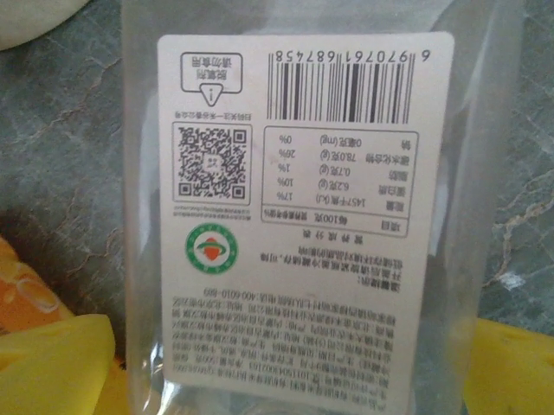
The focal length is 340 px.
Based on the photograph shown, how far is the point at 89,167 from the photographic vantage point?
0.466 ft

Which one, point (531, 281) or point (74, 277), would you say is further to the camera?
point (74, 277)

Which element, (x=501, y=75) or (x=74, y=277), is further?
(x=74, y=277)

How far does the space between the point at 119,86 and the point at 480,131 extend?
134 millimetres

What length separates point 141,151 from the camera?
0.136 metres

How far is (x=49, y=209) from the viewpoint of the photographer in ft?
0.489

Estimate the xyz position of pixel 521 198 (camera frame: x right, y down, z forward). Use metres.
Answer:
(0.079, -0.002, 0.110)

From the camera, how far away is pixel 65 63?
137 mm

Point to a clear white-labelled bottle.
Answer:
(294, 216)

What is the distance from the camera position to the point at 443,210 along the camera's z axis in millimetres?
116

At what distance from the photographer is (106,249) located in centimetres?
14.6

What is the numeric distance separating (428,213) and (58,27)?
16.1 centimetres

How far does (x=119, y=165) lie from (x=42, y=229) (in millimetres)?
51

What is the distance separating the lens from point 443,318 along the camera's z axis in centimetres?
12.0

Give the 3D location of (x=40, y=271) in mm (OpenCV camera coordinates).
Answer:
(-111, 31, 155)

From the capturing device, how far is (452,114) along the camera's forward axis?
0.111 meters

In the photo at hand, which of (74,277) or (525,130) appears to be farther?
(74,277)

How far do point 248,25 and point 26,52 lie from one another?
0.318 ft
